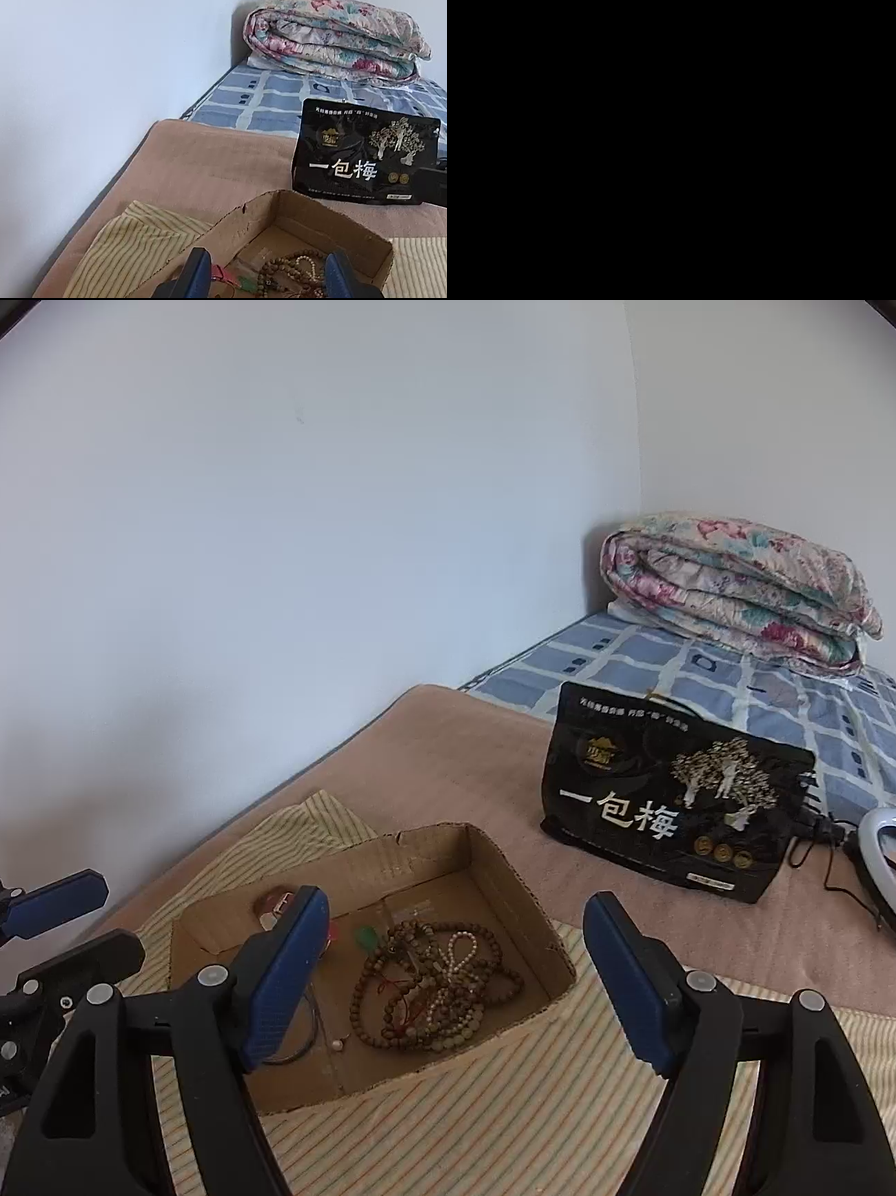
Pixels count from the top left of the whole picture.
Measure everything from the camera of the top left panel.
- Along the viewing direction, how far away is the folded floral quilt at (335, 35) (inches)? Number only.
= 41.8
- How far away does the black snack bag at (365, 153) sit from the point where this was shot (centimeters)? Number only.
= 46.0
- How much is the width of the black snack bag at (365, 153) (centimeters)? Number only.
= 15.2
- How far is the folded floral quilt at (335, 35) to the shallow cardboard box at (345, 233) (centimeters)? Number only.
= 94.7
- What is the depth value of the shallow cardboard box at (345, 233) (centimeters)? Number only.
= 35.2
